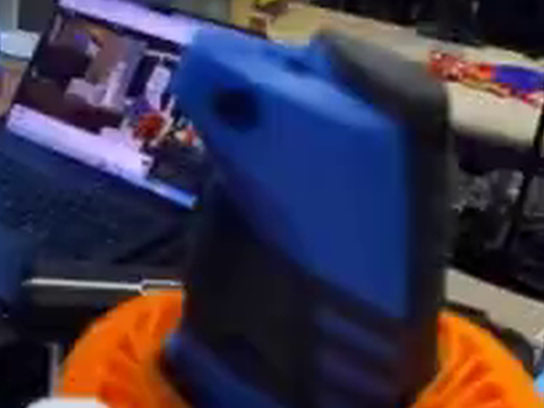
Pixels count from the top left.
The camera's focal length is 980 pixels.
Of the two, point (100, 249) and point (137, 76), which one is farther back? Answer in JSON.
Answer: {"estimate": "point (137, 76)"}
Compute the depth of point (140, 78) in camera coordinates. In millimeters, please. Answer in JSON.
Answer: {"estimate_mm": 1117}
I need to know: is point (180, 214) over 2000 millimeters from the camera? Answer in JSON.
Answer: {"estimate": false}
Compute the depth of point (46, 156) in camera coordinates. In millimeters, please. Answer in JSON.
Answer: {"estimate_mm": 1140}
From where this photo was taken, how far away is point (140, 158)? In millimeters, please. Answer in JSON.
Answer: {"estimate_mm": 1092}
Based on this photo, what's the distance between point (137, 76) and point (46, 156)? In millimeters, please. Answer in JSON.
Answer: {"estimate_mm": 142}
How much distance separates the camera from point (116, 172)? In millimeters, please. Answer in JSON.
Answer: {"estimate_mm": 1102}
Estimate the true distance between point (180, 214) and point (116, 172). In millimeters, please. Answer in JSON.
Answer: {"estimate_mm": 101}
